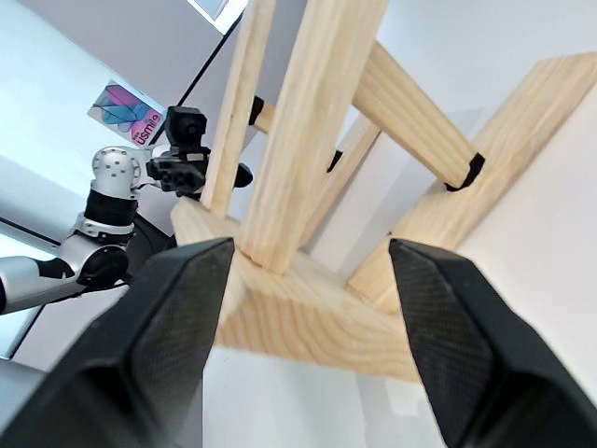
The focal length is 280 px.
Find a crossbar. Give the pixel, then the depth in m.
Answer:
(411, 112), 0.154 m

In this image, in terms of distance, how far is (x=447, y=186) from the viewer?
0.651 ft

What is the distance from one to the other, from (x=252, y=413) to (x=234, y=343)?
19.6 centimetres

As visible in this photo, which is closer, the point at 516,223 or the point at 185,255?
the point at 185,255

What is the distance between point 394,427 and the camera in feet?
0.560

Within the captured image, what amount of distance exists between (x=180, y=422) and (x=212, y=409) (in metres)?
0.283

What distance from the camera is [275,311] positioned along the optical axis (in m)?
0.116

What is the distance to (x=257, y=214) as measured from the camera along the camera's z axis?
0.132 m

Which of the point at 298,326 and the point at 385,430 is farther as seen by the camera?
the point at 385,430

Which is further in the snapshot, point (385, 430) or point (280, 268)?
point (385, 430)

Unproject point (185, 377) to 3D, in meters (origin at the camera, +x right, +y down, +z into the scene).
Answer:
(-0.030, 0.035, 0.071)

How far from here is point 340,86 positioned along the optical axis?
11.5 centimetres

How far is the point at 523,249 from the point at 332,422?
0.169 metres

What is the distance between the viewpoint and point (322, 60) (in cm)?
11.2

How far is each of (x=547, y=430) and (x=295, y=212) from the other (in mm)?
101

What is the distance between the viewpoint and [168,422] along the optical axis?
6.4 centimetres

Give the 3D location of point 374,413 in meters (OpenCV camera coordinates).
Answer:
(0.045, 0.114, 0.184)

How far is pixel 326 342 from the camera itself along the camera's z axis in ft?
0.431
